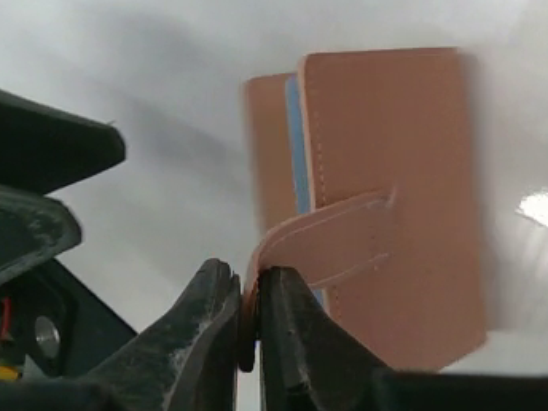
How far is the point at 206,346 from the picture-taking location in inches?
3.52

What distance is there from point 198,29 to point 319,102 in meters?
0.138

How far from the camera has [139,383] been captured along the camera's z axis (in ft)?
0.247

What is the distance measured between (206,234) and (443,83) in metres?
0.148

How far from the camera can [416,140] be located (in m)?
0.193

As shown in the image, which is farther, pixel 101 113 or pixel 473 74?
pixel 101 113

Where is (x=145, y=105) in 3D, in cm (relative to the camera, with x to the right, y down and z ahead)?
(-6.5, -5.1, 32.1)

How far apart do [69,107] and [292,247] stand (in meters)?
0.255

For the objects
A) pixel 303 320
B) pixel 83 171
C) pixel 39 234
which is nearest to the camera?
pixel 303 320

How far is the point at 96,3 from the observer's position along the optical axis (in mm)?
329

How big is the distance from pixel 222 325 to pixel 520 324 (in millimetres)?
159

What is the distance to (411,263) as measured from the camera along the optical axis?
0.636ft

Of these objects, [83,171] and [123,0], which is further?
[123,0]

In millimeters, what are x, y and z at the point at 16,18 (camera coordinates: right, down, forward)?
(-155, -113, 376)

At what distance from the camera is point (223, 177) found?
29.7cm

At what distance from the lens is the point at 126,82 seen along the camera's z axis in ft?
1.069

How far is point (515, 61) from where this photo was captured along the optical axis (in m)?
0.208

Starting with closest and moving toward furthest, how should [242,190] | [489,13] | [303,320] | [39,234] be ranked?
[303,320]
[39,234]
[489,13]
[242,190]

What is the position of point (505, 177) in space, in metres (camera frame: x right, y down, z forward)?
(0.080, -0.010, 0.217)

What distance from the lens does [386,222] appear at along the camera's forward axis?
0.607 feet

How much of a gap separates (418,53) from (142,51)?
0.543 feet

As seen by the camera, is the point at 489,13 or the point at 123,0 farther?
the point at 123,0

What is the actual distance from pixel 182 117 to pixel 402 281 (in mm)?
156
